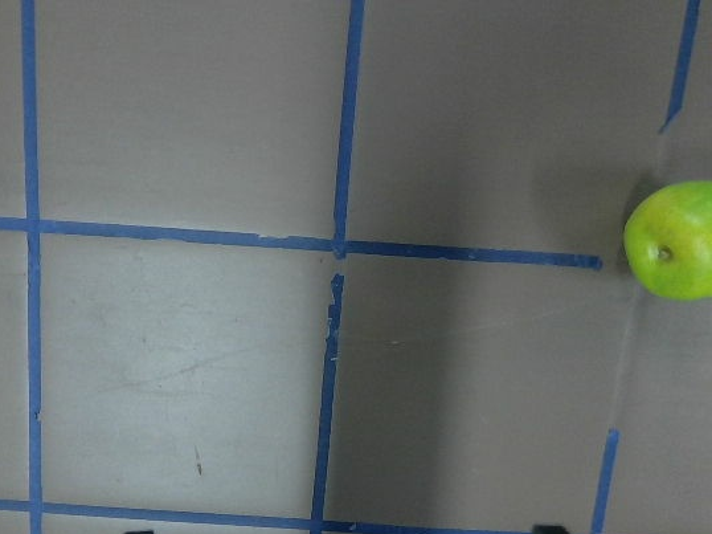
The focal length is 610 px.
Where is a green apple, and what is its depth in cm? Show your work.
Position in the image: (668, 228)
Endpoints: (667, 186), (667, 297)
Size in pixels = 297 − 186 = 111 px
Physical size ≈ 7.8 cm
Depth = focal length × physical size / size in pixels = 610 × 7.8 / 111 = 42.9 cm
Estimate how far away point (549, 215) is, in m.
0.47
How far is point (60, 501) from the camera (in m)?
0.52
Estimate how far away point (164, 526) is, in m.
0.53
